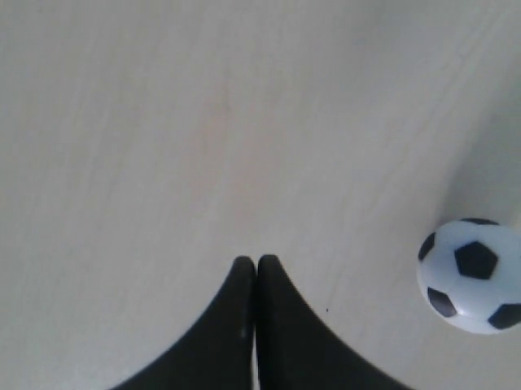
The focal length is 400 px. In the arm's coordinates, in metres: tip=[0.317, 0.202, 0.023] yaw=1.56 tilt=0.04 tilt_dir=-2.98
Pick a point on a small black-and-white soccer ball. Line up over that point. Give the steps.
Small black-and-white soccer ball: pixel (469, 267)
Where the gripper would land: (257, 242)
Error right in the picture ≈ 0.060 m
Error up in the picture ≈ 0.009 m, ignoring height (the point only appears below the landing spot because of the viewpoint)
Picture right, in the arm's axes = (cos(yaw), sin(yaw)) = (cos(1.56), sin(1.56)) = (0.011, 1.000)
Picture up, in the arm's axes = (-sin(yaw), cos(yaw)) = (-1.000, 0.011)
Move = error right × picture right + error up × picture up = 0.060 × (0.011, 1.000) + 0.009 × (-1.000, 0.011) = (-0.008, 0.060) m
Goal = tip + move = (0.317, 0.202) + (-0.008, 0.060) = (0.309, 0.262) m
Length of the move = √((-0.008)² + 0.060²) = 0.061 m
Lined up to begin with (within 0.02 m)? 0.061 ≥ 0.02, so no
